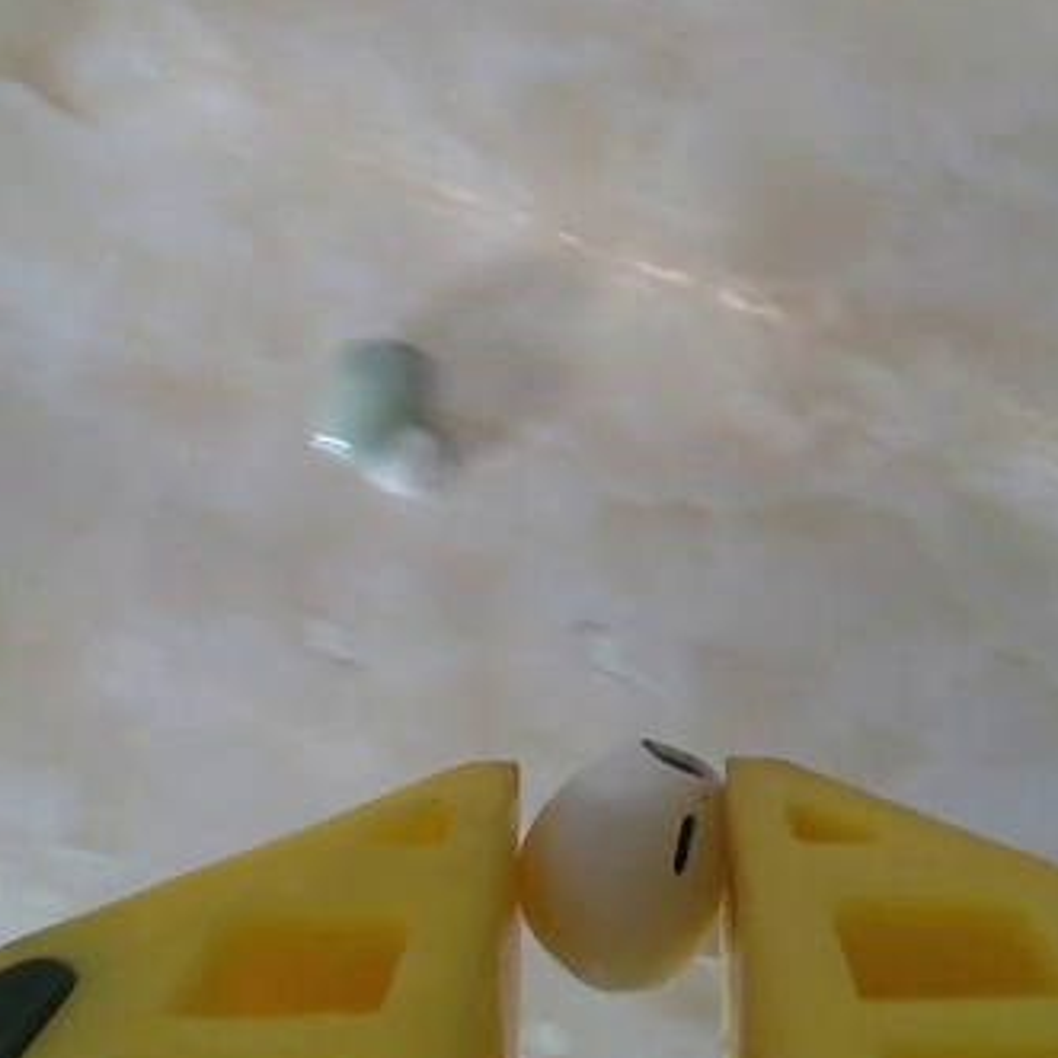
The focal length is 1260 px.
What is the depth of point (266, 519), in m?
0.23
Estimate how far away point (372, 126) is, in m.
0.22
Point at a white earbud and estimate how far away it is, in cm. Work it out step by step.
Pixel: (621, 864)
Edge pixels: (624, 749), (624, 989)
Size in pixels = 989 − 749 = 240 px
Real size ≈ 1.6 cm
Depth = focal length × real size ÷ size in pixels = 1260 × 1.6 ÷ 240 = 8.4 cm
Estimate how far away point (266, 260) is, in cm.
22.6
